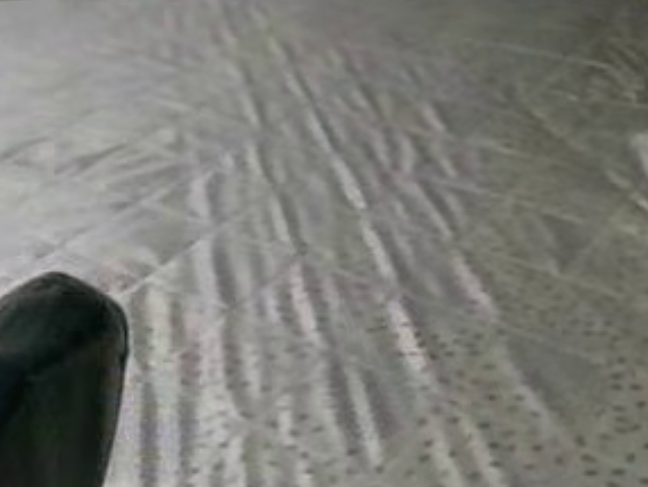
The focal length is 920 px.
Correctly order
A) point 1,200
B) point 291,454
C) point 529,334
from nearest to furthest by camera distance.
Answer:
point 291,454 < point 529,334 < point 1,200

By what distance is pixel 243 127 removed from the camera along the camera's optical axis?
1.040 meters

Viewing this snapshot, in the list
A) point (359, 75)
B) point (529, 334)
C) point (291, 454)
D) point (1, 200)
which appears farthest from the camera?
point (359, 75)

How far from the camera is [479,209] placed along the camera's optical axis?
881mm

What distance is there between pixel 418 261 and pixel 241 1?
2.401 ft

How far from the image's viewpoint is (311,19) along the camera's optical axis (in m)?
1.329

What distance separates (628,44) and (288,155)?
1.746 feet

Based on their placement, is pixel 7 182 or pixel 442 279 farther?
pixel 7 182

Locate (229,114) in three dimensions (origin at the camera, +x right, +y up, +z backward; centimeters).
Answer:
(-10.7, 14.8, -106.9)

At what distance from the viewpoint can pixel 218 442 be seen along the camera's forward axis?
634 millimetres

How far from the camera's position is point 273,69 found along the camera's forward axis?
117.5 centimetres

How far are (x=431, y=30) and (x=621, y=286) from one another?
0.608 meters

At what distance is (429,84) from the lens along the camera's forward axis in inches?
44.30

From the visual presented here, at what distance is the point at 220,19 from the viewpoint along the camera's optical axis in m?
1.337

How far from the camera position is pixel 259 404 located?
26.18 inches

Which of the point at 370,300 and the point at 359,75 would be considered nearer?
the point at 370,300

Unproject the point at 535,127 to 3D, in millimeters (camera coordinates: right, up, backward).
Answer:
(238, 128, -1027)

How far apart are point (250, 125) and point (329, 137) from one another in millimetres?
96

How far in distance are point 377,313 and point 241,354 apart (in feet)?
0.383

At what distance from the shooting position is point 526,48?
3.989 feet

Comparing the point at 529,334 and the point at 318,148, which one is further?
the point at 318,148

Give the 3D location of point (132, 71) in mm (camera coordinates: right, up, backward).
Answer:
(-242, 217, -1186)

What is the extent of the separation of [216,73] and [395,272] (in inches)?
19.16
